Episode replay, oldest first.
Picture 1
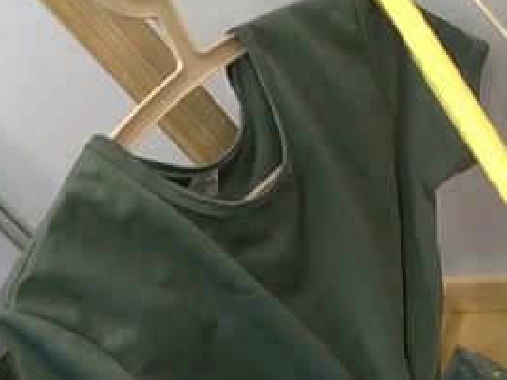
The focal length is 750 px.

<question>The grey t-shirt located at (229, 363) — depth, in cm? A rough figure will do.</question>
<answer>50</answer>
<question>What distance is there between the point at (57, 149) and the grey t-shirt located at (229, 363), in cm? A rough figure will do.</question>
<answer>54</answer>
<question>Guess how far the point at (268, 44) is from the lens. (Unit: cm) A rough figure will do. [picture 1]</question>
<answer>53</answer>
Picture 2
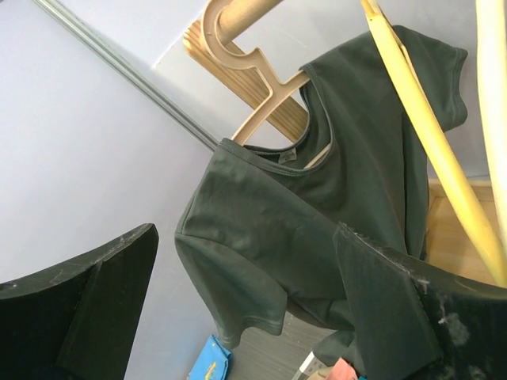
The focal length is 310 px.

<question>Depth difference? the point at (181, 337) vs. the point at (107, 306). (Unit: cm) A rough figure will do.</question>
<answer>82</answer>
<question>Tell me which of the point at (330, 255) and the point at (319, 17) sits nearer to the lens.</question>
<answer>point at (330, 255)</answer>
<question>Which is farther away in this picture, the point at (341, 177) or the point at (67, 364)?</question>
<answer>point at (341, 177)</answer>
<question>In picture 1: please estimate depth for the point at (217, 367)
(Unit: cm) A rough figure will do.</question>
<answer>50</answer>
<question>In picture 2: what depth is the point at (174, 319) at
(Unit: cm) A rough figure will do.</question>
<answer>91</answer>
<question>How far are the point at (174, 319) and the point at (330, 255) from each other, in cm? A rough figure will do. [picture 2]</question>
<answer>65</answer>
